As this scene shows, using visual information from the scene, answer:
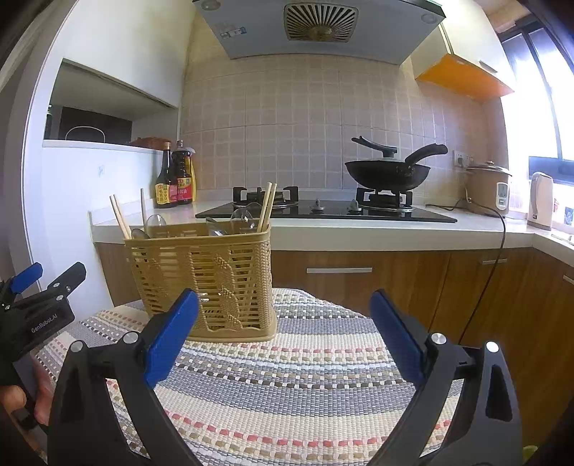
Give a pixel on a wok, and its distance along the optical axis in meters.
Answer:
(387,172), 0.597 meters

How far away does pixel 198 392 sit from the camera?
173mm

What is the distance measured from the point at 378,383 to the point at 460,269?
0.456m

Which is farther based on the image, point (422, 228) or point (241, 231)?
point (422, 228)

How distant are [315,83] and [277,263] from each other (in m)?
0.892

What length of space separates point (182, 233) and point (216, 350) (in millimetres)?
166

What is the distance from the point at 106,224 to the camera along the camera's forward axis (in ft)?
1.560

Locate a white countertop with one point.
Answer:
(359,229)

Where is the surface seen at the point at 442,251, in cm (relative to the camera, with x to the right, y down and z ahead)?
(37.8, 4.3, 43.8)

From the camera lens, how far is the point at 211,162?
99.2 cm

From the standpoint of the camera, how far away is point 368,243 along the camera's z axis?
428mm

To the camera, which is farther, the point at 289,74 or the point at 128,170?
the point at 289,74

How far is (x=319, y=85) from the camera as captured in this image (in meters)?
0.872

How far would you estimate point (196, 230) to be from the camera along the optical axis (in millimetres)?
289

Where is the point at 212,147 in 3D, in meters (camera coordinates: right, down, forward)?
(-0.355, -0.419, 0.973)

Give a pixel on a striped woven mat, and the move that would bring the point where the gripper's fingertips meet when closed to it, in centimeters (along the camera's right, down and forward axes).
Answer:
[305, 376], offset (2.0, 11.8, 7.2)

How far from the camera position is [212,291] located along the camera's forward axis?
0.237 m

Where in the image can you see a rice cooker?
(488, 186)

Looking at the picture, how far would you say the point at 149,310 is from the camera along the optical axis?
0.250m

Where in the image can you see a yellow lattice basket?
(215, 272)

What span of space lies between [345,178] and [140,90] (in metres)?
0.985

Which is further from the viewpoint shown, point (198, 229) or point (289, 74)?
point (289, 74)

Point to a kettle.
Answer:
(542, 199)
